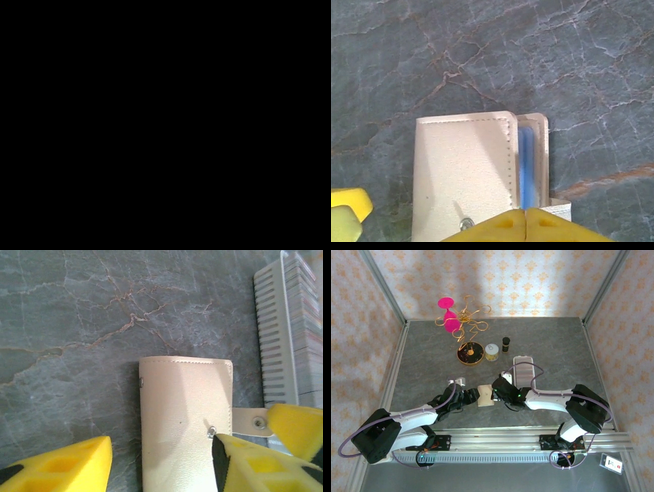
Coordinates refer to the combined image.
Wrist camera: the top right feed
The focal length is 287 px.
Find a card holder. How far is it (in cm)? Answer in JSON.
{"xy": [462, 177], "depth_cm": 13.1}
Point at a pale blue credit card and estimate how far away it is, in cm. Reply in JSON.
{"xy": [526, 159], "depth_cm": 13.0}
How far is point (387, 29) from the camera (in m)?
0.216
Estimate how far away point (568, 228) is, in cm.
7.6
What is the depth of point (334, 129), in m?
0.225
